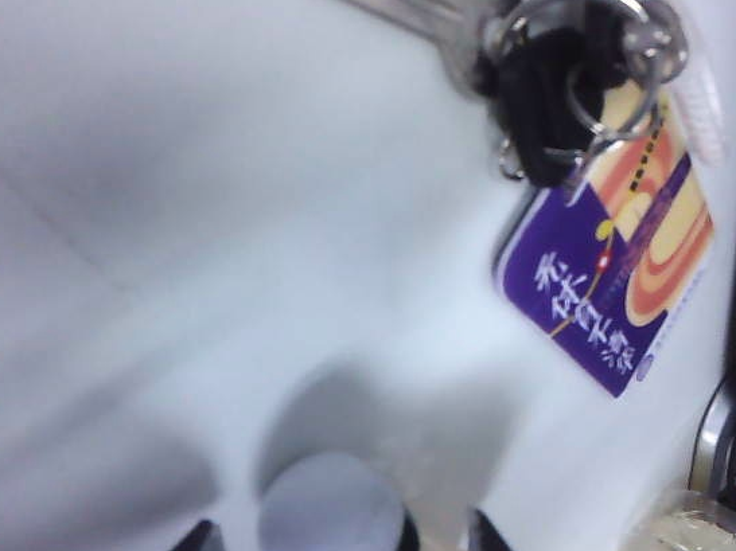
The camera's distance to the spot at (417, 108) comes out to 11.0 centimeters.
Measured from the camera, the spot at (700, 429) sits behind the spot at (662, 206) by 11.7 centimeters.
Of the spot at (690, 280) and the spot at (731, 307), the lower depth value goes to the spot at (690, 280).
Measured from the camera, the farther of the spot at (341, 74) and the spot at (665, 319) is the spot at (665, 319).
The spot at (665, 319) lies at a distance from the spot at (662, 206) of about 5.0 centimeters.
